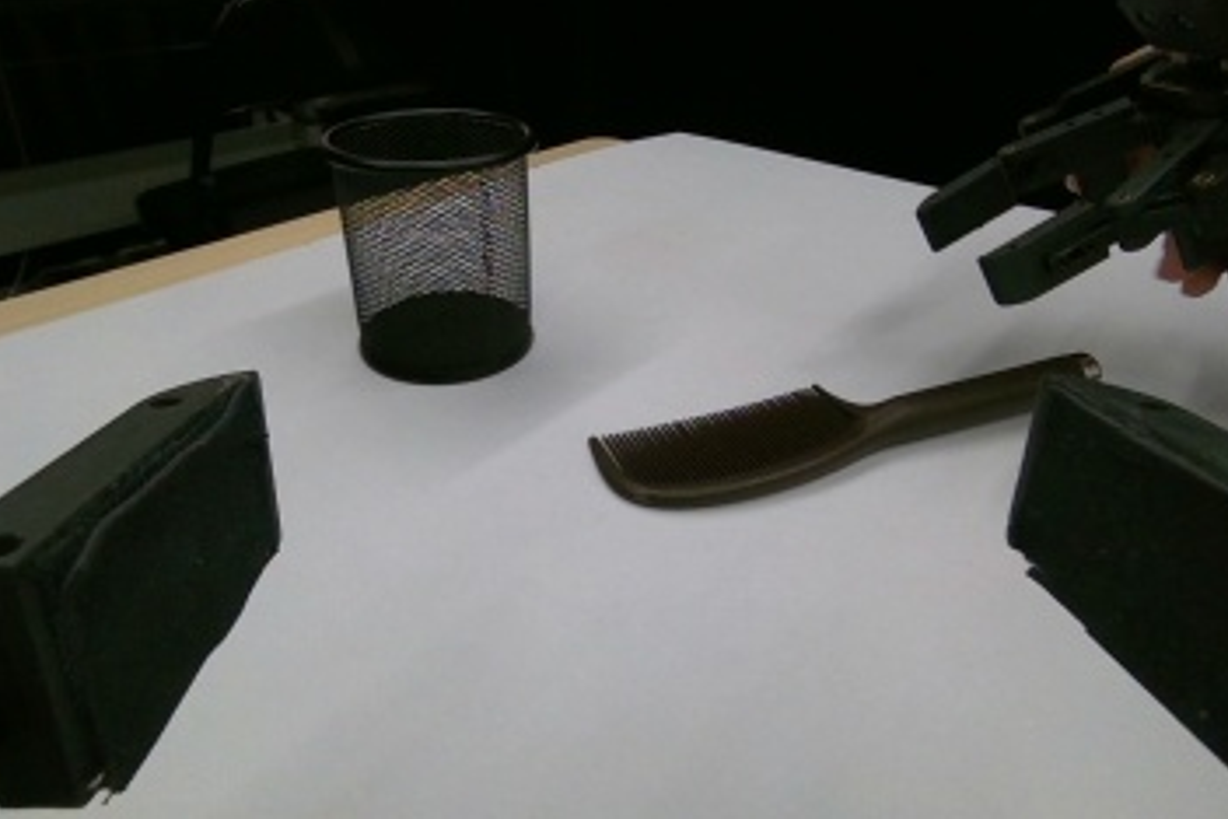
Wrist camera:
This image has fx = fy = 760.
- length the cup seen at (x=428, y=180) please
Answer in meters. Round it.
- approximately 0.13 meters
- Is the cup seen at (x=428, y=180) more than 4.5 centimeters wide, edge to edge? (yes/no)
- yes
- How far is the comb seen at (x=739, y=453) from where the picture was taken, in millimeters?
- approximately 291 millimeters
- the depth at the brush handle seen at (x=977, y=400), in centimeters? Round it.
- approximately 31 centimeters
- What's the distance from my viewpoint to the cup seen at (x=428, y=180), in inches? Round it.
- approximately 11 inches
